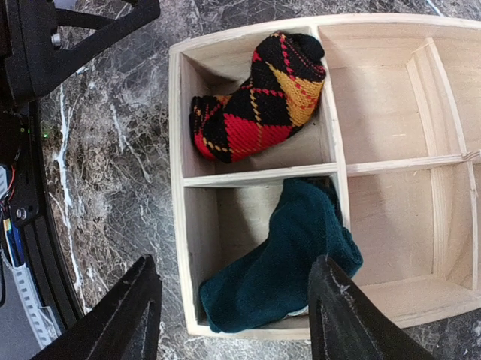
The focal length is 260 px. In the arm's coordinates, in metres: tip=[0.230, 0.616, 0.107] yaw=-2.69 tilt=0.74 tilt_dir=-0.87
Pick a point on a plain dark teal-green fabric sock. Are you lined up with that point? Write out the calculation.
Plain dark teal-green fabric sock: at (261, 288)
Going straight down, the gripper lands at: (255, 252)
Gap right in the picture: about 0.004 m
Gap up in the picture: about -0.014 m
Picture right, in the arm's axes = (cos(yaw), sin(yaw)) = (cos(-2.69), sin(-2.69)) = (-0.900, -0.436)
Picture up, in the arm's axes = (-sin(yaw), cos(yaw)) = (0.436, -0.900)
Move = gap right * picture right + gap up * picture up = 0.004 * (-0.900, -0.436) + (-0.014) * (0.436, -0.900) = (-0.010, 0.011) m
Goal = tip + move = (0.230, 0.616) + (-0.010, 0.011) = (0.220, 0.627) m
Distance to move = sqrt((-0.010)^2 + 0.011^2) = 0.015 m
Lined up (within 0.02 m)? 0.015 < 0.02, so yes
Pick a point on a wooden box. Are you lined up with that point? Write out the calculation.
Wooden box: at (393, 133)
Going straight down, the gripper lands at: (255, 252)
Gap right in the picture: about 0.087 m
Gap up in the picture: about 0.068 m
Picture right, in the arm's axes = (cos(yaw), sin(yaw)) = (cos(-2.69), sin(-2.69)) = (-0.900, -0.436)
Picture up, in the arm's axes = (-sin(yaw), cos(yaw)) = (0.436, -0.900)
Move = gap right * picture right + gap up * picture up = 0.087 * (-0.900, -0.436) + 0.068 * (0.436, -0.900) = (-0.049, -0.099) m
Goal = tip + move = (0.230, 0.616) + (-0.049, -0.099) = (0.181, 0.517) m
Distance to move = sqrt((-0.049)^2 + (-0.099)^2) = 0.110 m
Lined up (within 0.02 m)? 0.110 >= 0.02, so no
